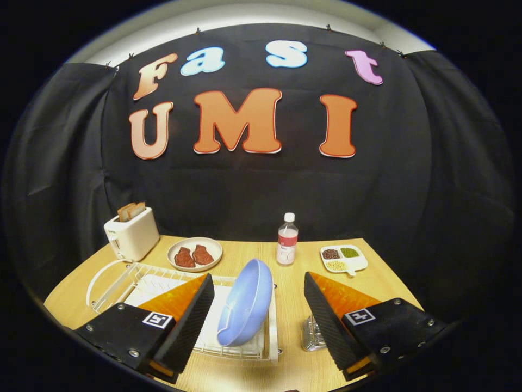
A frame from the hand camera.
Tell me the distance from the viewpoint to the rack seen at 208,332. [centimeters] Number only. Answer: 25.6
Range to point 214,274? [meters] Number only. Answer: 0.474
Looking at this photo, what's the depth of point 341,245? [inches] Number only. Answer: 23.6
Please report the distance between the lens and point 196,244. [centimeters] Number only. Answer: 63.2
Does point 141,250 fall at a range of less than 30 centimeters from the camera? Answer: No
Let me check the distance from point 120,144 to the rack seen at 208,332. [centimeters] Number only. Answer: 100.2
